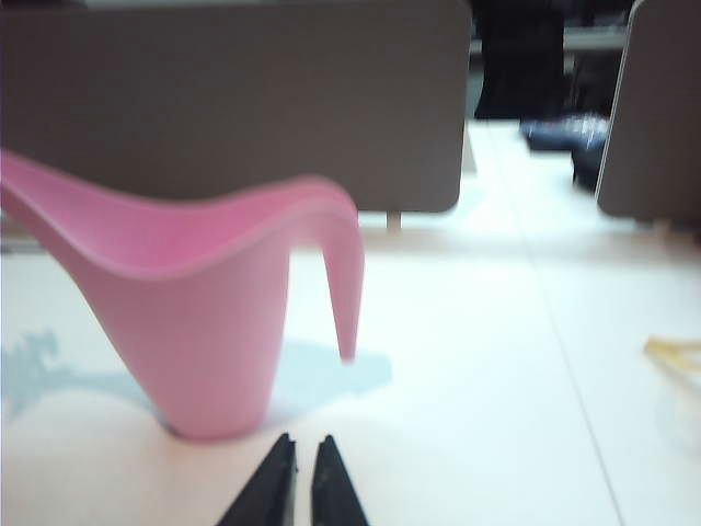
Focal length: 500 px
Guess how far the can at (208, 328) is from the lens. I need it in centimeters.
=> 32.0cm
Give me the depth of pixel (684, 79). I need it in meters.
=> 0.647m
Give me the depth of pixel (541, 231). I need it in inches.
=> 30.7in
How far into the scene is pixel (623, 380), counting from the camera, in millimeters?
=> 482mm
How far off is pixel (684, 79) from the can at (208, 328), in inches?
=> 26.6in
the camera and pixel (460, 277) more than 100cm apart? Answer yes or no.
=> no
